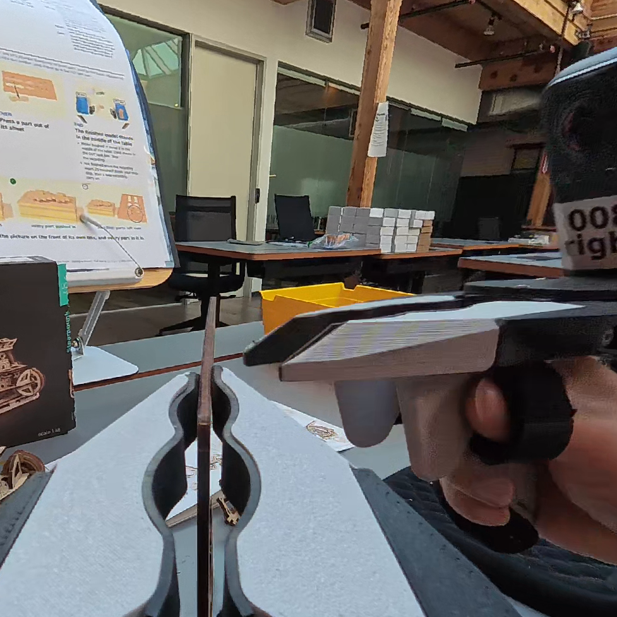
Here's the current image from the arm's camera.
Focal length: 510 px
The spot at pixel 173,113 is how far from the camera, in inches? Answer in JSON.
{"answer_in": 202.5}
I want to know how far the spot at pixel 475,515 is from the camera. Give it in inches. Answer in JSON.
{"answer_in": 8.6}
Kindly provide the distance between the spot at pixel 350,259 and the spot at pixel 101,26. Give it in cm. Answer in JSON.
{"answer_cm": 271.3}
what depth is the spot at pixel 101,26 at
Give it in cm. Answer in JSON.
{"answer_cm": 70.1}
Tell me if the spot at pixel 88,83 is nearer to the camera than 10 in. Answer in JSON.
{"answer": false}
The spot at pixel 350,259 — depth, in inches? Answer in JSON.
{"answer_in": 132.6}
